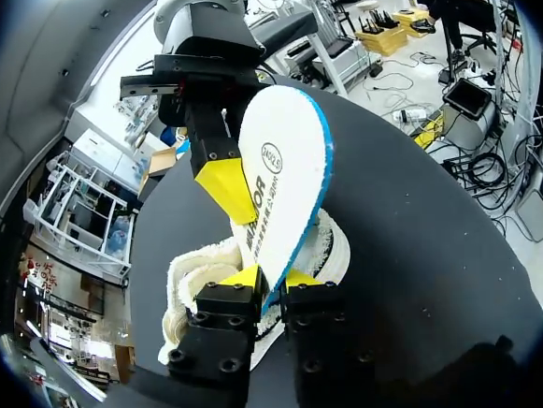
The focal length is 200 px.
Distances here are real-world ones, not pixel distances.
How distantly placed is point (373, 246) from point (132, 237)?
359.6 cm

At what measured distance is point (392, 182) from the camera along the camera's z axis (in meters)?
0.17

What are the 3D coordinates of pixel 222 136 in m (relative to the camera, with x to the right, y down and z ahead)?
(-0.028, -0.038, 0.105)

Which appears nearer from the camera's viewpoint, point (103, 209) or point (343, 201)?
point (343, 201)

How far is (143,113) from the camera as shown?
3.47 metres

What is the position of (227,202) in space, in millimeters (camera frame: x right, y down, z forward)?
(-24, -1, 105)

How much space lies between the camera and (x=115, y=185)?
9.298ft

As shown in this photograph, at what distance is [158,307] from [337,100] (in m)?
0.49

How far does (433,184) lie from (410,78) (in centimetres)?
164.6

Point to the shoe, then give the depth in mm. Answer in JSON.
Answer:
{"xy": [195, 278], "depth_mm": 137}

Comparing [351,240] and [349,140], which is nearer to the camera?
[351,240]

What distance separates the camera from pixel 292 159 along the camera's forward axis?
0.227 ft

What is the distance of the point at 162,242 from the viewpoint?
0.40 m

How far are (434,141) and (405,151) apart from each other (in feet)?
3.15

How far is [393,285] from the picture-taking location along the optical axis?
0.13 m

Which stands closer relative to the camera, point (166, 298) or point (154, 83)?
point (154, 83)

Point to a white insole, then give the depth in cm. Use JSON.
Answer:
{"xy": [285, 162], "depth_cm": 7.3}

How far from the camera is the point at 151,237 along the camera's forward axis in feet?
1.47

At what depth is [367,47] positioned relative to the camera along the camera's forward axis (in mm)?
1374
